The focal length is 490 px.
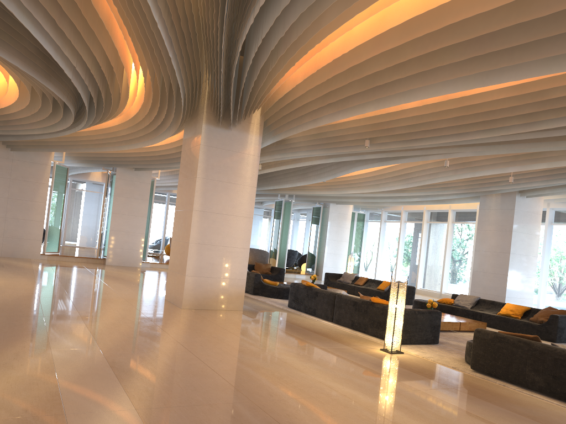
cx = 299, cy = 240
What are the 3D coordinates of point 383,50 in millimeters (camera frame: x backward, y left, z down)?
(-5841, -1000, -2264)

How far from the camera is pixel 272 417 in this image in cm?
399

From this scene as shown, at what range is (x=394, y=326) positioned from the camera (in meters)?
7.17

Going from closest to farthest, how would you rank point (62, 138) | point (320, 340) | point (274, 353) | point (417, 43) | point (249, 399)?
1. point (249, 399)
2. point (417, 43)
3. point (274, 353)
4. point (320, 340)
5. point (62, 138)

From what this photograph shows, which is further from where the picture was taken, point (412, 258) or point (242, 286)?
point (412, 258)

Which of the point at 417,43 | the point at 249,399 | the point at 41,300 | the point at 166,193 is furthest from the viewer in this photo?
the point at 166,193

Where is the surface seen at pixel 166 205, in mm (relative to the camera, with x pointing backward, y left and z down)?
(-25993, 7070, -1838)

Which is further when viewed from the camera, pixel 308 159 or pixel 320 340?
pixel 308 159

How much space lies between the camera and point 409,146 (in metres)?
9.38

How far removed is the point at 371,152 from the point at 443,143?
2.10 m

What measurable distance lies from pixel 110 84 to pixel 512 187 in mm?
9755

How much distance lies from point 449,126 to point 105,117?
7.30 m

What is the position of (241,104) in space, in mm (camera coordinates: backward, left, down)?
(-9633, 1154, -2669)

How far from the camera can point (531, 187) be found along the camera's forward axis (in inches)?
487

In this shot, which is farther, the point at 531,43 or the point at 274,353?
the point at 274,353

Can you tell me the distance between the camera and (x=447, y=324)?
9.86 meters

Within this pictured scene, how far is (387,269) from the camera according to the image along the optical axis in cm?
2234

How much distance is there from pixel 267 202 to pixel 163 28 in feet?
70.5

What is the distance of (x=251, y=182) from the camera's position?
32.2 ft

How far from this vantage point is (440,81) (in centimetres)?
622

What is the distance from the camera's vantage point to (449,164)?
11.7 m

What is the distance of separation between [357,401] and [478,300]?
29.4 feet

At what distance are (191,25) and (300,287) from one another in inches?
239
